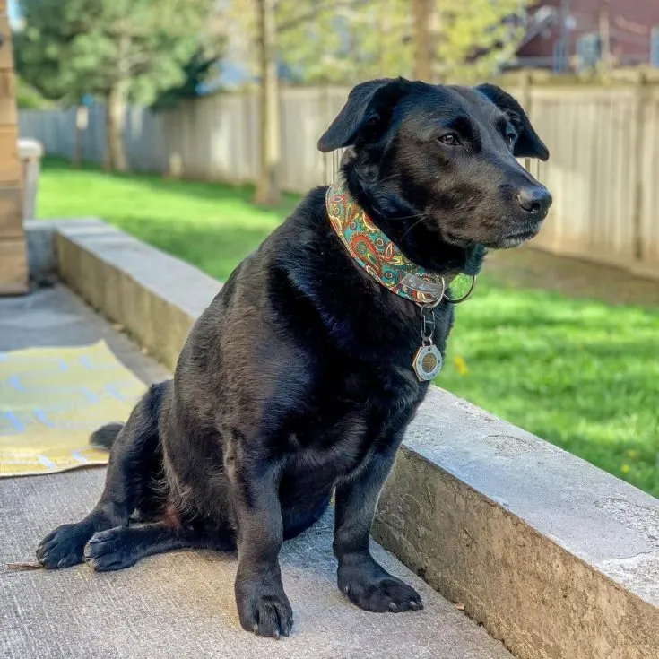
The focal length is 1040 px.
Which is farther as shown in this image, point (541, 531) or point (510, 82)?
point (510, 82)

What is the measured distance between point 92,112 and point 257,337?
31830 mm

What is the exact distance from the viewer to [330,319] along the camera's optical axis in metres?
2.69

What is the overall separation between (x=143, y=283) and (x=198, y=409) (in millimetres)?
3089

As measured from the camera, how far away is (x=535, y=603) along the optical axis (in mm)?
2594

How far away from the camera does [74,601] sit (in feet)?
9.60

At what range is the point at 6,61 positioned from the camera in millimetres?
7281

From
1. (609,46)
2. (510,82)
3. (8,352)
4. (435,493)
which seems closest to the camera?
(435,493)

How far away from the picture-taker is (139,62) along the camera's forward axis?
91.1 feet

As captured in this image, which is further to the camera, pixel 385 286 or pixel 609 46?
pixel 609 46

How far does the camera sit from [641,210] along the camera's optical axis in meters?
9.90

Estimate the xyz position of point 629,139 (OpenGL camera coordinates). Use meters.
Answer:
(2.89, 1.83, -10.00)

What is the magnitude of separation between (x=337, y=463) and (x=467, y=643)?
1.92 ft

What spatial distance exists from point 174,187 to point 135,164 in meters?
8.16

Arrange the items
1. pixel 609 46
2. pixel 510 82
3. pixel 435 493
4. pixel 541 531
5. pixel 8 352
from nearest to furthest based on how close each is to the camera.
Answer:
pixel 541 531 → pixel 435 493 → pixel 8 352 → pixel 510 82 → pixel 609 46

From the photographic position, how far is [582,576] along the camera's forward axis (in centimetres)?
239

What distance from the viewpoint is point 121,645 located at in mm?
2684

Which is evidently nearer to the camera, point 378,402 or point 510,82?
point 378,402

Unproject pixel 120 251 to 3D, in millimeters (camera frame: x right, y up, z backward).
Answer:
(-1446, 540, -7199)

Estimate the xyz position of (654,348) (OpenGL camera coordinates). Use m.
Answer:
(2.00, -0.12, -6.39)

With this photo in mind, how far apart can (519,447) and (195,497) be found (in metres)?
0.99

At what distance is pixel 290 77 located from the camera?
33.4m

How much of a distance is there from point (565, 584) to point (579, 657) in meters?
0.17
